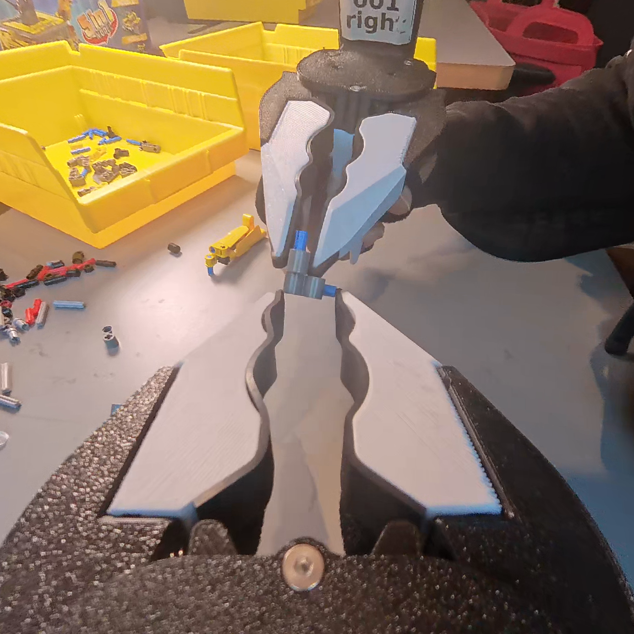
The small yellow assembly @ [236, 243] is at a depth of 0.314 metres.
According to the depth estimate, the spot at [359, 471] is 0.070 metres from the camera.
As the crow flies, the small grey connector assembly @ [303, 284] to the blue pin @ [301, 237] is 0.017 metres.
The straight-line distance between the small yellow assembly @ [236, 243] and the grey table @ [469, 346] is 0.201 metres.
